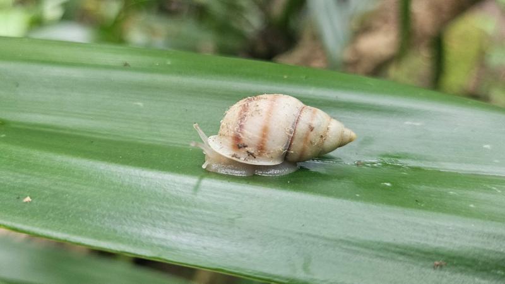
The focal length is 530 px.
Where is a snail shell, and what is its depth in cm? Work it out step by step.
Position in the image: (271, 137)
Edges: (194, 144), (353, 132)
Apparent size = sqrt((353 - 194)^2 + (144 - 132)^2) = 159 px
Real size ≈ 2.6 cm
Distance from the camera = focal length * real size / apparent size = 530 * 2.6 / 159 = 8.7 cm
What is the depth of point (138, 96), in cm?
9.3
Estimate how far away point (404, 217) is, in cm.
7.3
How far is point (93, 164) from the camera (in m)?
0.08
